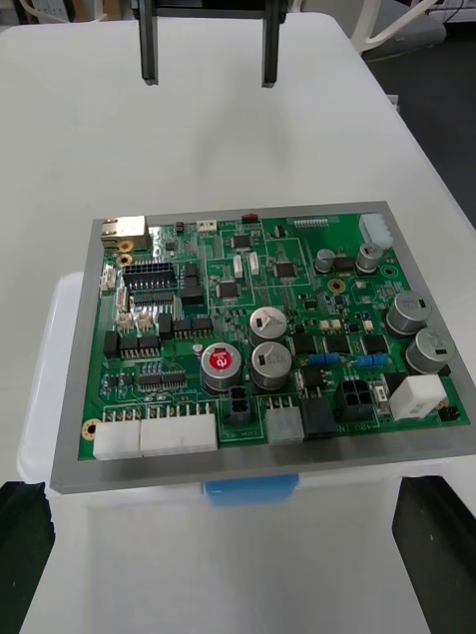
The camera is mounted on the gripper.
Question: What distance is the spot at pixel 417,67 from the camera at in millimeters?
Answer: 2498 millimetres.

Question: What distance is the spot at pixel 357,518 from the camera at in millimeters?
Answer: 290 millimetres.

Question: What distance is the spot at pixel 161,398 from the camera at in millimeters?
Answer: 180 millimetres.

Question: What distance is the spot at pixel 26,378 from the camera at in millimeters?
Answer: 360 millimetres.

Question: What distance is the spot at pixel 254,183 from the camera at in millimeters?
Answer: 518 millimetres.

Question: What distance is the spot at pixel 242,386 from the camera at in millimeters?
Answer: 168 millimetres.

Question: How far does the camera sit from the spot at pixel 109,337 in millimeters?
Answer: 190 millimetres.

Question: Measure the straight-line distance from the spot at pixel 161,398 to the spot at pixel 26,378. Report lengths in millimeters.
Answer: 242 millimetres.

